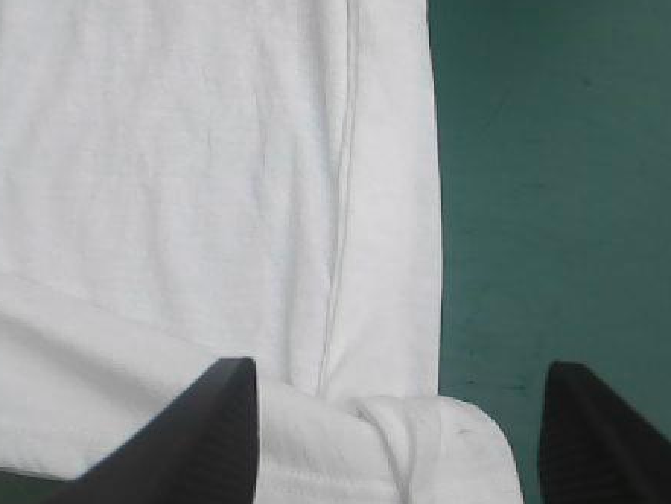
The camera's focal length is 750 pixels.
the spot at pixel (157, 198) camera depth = 33.6 centimetres
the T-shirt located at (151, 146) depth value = 34.7 centimetres
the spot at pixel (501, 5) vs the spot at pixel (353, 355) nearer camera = the spot at pixel (353, 355)
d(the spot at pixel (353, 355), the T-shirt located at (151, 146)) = 13.7 centimetres
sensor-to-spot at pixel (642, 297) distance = 29.5 centimetres
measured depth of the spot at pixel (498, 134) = 32.8 centimetres
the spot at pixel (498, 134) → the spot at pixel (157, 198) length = 15.3 centimetres
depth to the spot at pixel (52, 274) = 33.4 centimetres
